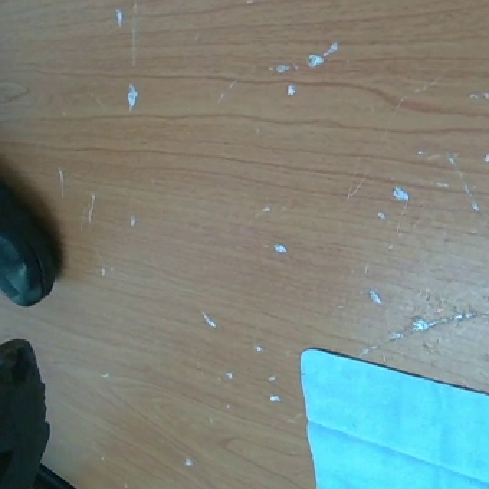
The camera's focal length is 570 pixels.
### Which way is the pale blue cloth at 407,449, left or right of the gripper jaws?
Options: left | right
right

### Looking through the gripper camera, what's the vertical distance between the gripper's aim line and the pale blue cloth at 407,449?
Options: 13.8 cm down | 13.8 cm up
13.8 cm down

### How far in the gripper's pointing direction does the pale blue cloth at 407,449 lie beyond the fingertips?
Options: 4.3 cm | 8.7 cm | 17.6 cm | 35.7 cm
8.7 cm

